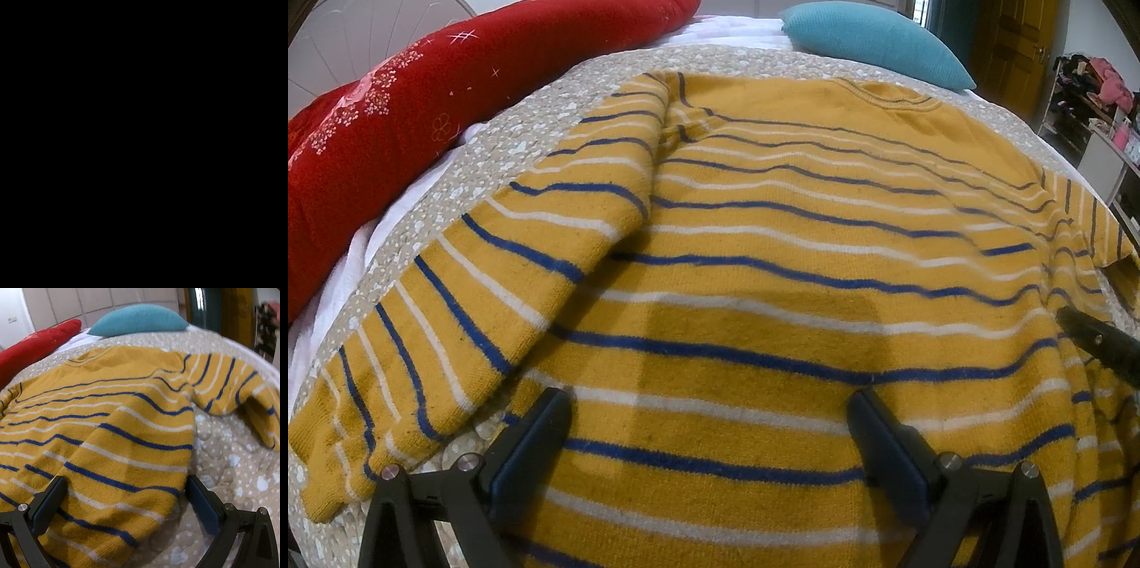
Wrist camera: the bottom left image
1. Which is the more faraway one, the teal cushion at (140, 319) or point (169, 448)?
Farther: the teal cushion at (140, 319)
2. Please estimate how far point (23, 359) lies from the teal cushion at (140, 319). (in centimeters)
That's roughly 56.4 centimeters.
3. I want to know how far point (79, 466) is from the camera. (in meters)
I'd estimate 0.092 meters.
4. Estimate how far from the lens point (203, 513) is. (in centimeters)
Point (203, 513) sits about 6.9 centimeters away.
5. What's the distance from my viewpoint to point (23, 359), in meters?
Close to 0.441 meters.
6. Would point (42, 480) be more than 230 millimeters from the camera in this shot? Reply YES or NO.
NO.
